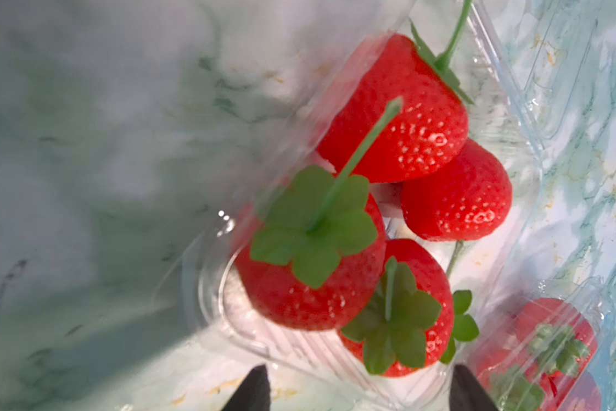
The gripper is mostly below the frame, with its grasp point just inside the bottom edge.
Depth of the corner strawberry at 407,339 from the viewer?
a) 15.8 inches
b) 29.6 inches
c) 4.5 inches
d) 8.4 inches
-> c
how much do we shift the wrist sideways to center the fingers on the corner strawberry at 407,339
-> right by 0.7 inches
